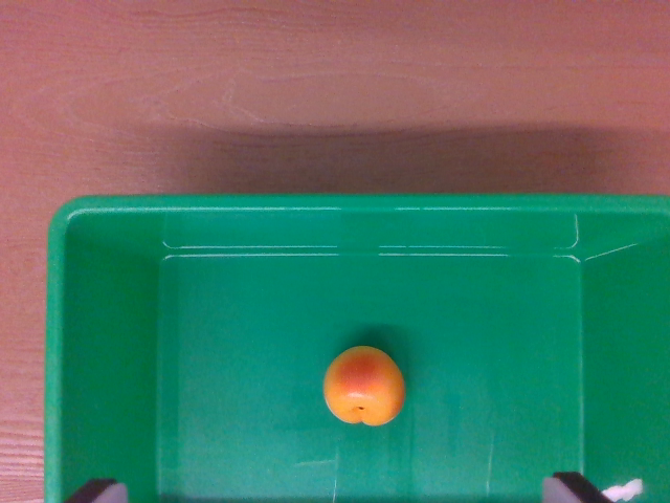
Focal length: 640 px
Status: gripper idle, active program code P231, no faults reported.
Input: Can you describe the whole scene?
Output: A rectangular green plastic container sits on a reddish-brown wood-grain surface, seen from above. Inside it is a rounded orange fruit with a redder blush on top. Parts of dark gripper fingers show at the bottom edge, and a small whitish object is at the lower right.
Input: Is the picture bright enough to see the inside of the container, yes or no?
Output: Yes
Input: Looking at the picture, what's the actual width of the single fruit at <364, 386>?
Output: Something like 6.0 centimetres.
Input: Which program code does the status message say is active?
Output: The active program code is P231.
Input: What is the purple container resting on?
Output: The container is green; it's on a wood-grain surface.
